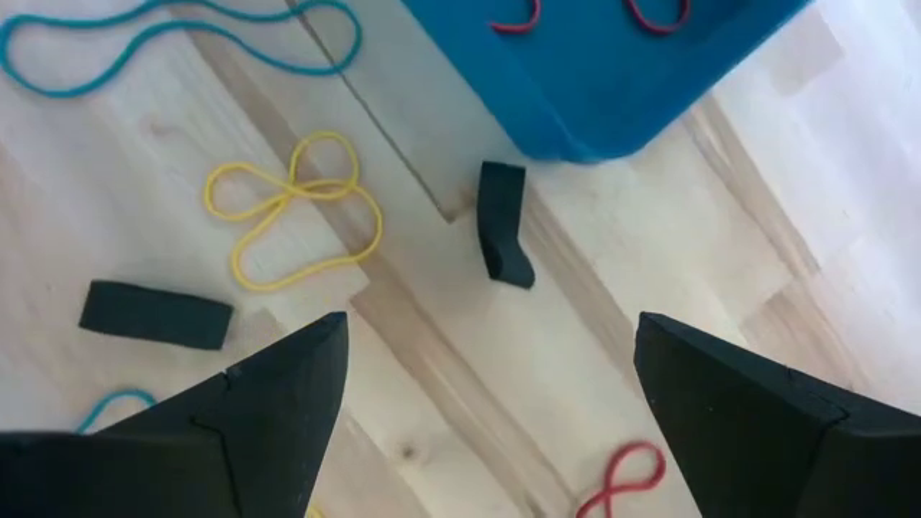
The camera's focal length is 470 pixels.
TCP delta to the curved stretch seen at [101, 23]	Left 6.4 inches, then up 3.2 inches, then forward 4.9 inches.
